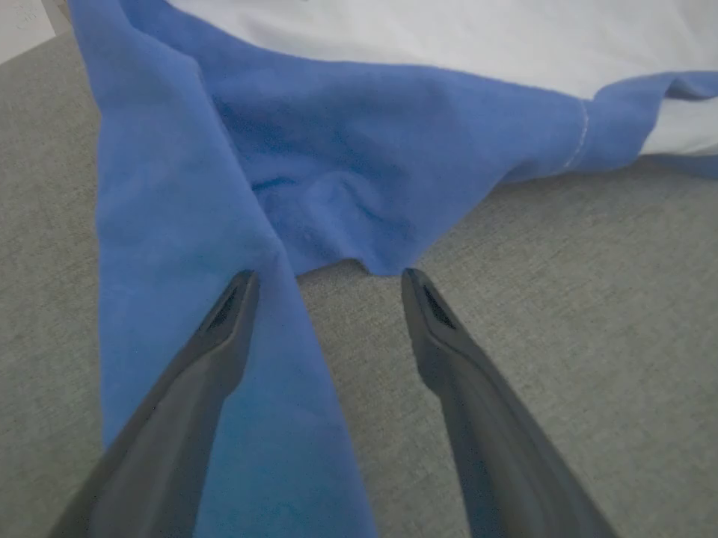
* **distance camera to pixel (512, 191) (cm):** 13.5
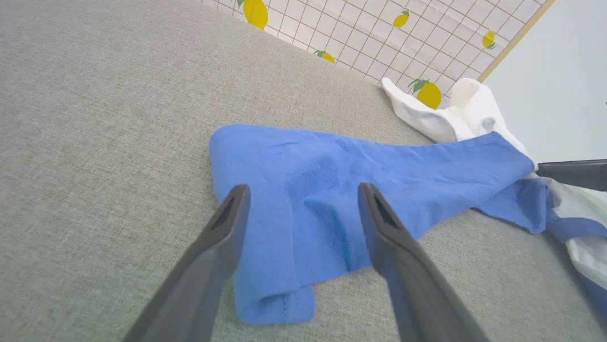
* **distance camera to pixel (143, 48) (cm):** 22.5
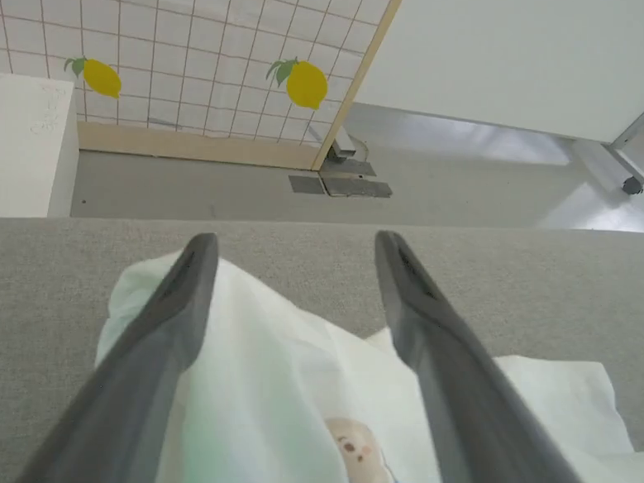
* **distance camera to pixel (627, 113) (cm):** 135.7
